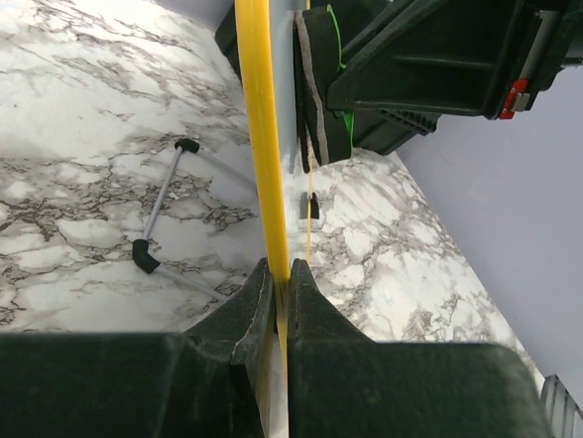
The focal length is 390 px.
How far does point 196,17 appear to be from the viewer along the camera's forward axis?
0.556 metres

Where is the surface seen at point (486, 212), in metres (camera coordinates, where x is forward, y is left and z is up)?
(0.784, -0.401, 0.014)

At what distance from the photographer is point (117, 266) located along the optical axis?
25.9 centimetres

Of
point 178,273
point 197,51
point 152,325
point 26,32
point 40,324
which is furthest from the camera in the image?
point 197,51

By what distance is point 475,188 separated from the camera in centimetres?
79.5

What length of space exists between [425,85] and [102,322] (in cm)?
22.3

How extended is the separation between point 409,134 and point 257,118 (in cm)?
71.1

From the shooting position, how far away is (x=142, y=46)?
0.426 meters

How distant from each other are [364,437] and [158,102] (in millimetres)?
407

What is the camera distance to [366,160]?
2.340 feet

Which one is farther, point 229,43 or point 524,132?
point 524,132

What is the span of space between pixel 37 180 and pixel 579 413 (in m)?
0.924

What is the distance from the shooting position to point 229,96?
1.620 feet

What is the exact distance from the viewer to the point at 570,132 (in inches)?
27.12

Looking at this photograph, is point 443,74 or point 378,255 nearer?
point 443,74

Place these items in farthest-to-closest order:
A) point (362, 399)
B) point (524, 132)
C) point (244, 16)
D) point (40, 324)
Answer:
1. point (524, 132)
2. point (40, 324)
3. point (244, 16)
4. point (362, 399)

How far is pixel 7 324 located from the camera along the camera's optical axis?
199mm

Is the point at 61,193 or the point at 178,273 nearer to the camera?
the point at 61,193

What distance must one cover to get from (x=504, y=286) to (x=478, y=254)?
0.079 m

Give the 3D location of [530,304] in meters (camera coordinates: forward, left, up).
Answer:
(0.744, -0.471, -0.168)

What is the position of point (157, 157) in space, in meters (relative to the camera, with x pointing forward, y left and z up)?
(0.343, 0.118, 0.054)

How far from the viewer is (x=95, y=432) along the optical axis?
3.1cm

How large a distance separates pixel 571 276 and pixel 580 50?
2.201 ft
